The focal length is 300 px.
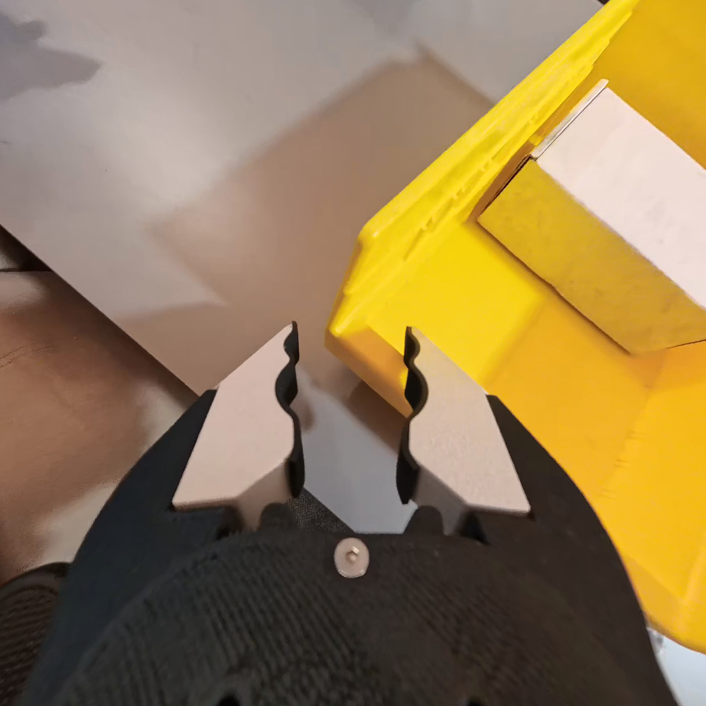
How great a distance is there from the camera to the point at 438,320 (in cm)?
19.6

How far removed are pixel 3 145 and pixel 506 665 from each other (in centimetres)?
31.6

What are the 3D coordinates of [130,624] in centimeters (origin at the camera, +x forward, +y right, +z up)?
(4.3, -3.2, -3.9)

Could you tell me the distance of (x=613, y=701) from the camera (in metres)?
0.037

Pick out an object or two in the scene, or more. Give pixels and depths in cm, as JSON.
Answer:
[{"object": "yellow bin", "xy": [477, 275], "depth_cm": 21.0}, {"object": "white mailer box", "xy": [626, 198], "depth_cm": 16.9}]

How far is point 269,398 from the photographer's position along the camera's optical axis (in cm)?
8.8

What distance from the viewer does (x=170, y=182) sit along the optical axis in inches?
7.54

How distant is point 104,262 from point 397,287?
0.173 metres

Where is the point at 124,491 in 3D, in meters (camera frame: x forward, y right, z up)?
(0.063, -0.049, -0.030)

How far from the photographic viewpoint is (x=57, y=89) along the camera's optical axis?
19.3cm

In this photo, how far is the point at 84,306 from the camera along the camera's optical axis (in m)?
0.239

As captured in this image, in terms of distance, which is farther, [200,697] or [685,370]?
[685,370]

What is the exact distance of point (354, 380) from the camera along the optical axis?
0.182 meters

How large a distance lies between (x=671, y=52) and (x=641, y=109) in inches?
1.12

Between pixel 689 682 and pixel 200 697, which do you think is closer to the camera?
pixel 200 697

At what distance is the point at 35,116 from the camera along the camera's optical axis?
0.186 m

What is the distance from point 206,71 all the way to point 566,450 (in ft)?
1.192

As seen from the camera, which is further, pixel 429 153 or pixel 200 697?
pixel 429 153
